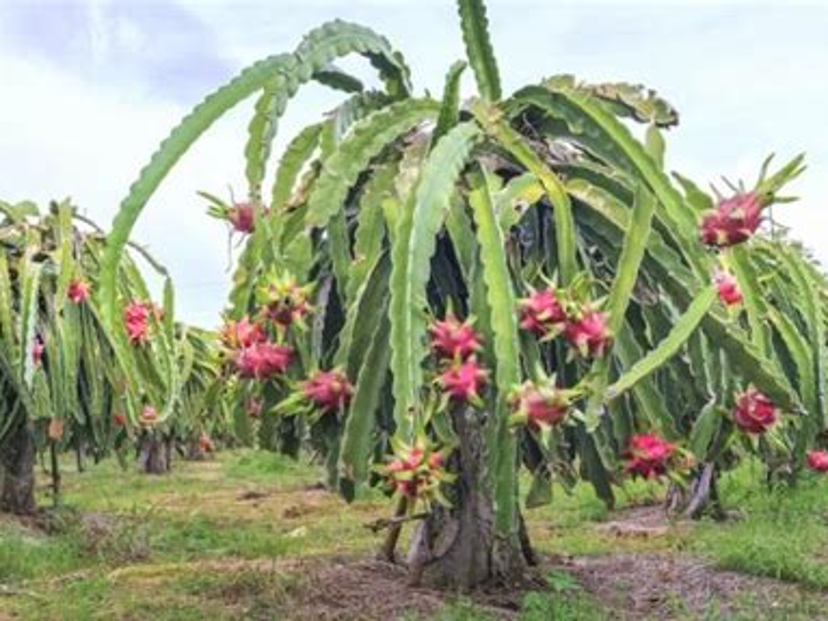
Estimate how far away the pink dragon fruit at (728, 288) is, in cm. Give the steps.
Opposite edges: (722, 271), (734, 306)
True size ≈ 11.4 cm
Size in the image = sqrt((734 - 722)^2 + (306 - 271)^2) = 37 px
Focal length ≈ 1030 px
Depth = focal length * true size / size in the image = 1030 * 11.4 / 37 = 317.4 cm
